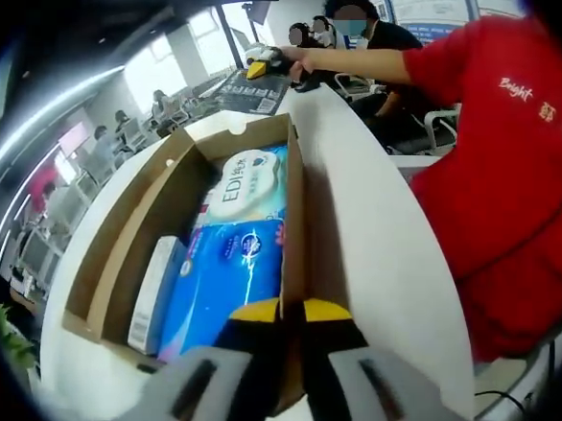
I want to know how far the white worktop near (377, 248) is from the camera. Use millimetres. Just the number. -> 186
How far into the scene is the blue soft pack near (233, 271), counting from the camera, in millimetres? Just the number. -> 143
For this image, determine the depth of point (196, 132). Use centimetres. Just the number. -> 67.8
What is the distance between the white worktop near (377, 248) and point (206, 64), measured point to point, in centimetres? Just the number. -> 425.3
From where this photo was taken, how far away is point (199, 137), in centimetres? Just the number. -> 60.9
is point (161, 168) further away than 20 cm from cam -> Yes
